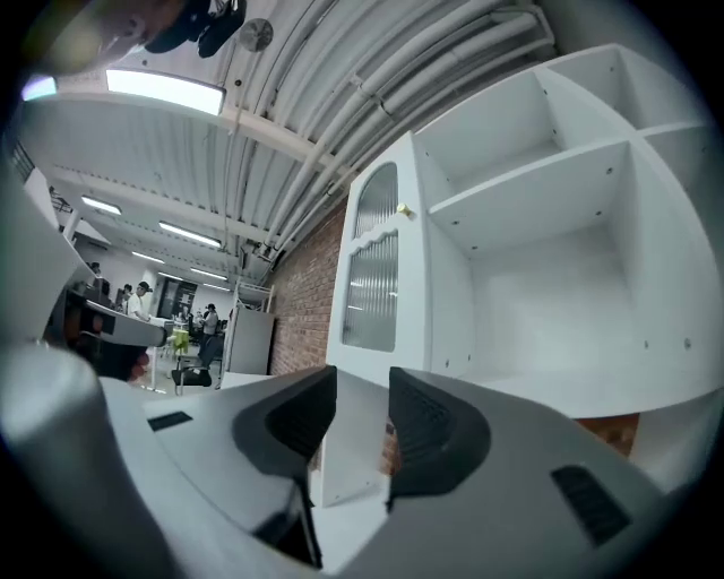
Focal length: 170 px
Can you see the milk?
no

Distance of point 518,331 from the lens?
0.30 meters

At what distance from the camera does point 279,248 appear?
2.36 meters

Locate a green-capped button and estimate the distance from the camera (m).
no green-capped button visible

how far is point 282,330 from the door near 375,273 in real life
1.88 meters

